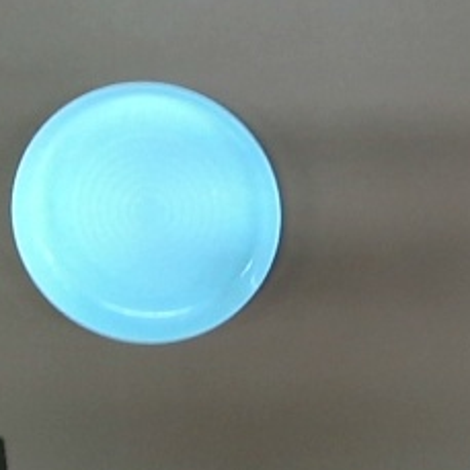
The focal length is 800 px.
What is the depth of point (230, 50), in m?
0.545
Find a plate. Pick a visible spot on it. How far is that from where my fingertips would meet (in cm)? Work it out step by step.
Where the fingertips would meet: pixel (248, 464), depth ≈ 16.4 cm
Plate: pixel (146, 202), depth ≈ 56.2 cm
Ahead = object depth - fingertip depth = 56.2 - 16.4 = 39.8 cm
Right of the fingertips ≈ -9.8 cm
Down from the fingertips ≈ -4.1 cm
Straight-line distance = √(ahead² + right² + down²) = √(39.8² + (-9.8)² + (-4.1)²) = 41.2 cm
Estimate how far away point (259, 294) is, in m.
0.582
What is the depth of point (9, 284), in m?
0.577
